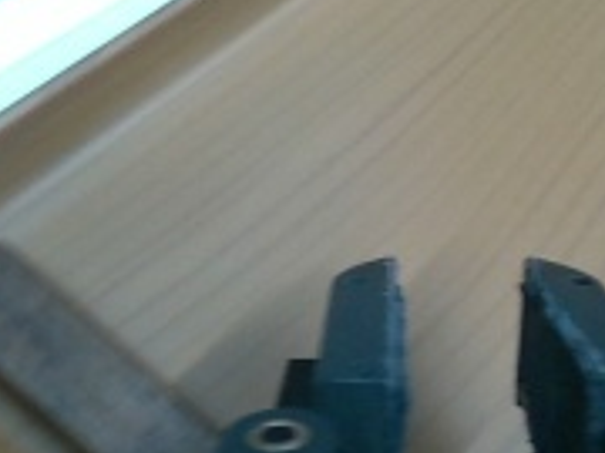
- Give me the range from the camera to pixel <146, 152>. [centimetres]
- Approximately 13.6 cm.
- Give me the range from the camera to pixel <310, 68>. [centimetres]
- Approximately 15.1 cm.
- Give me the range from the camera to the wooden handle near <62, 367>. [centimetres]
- Approximately 11.1 cm.
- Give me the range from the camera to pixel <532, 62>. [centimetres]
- Approximately 16.1 cm.
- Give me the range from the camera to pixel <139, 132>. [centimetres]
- Approximately 13.8 cm.
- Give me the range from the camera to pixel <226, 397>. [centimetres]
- Approximately 11.5 cm.
